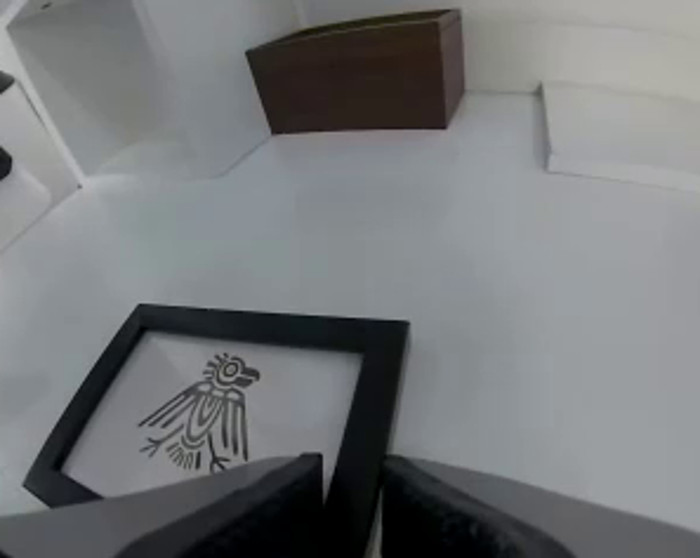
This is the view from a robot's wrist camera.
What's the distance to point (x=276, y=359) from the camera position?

Looks like 157 millimetres.

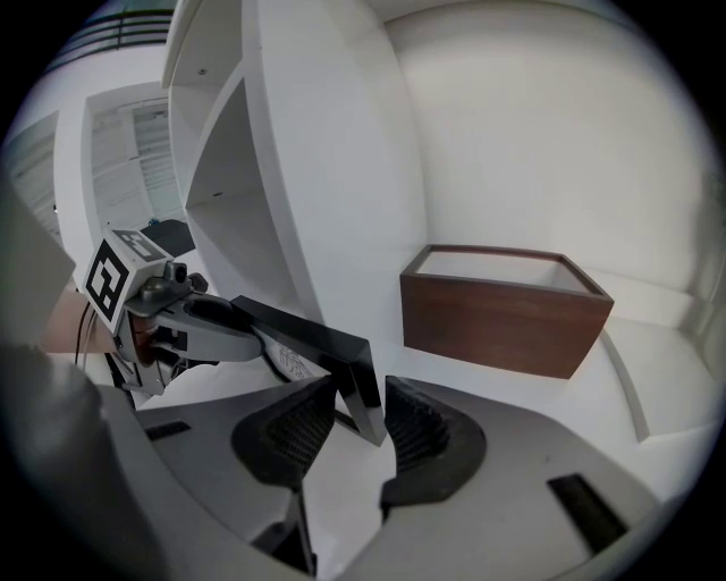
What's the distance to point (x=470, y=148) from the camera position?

Looks like 165 millimetres.

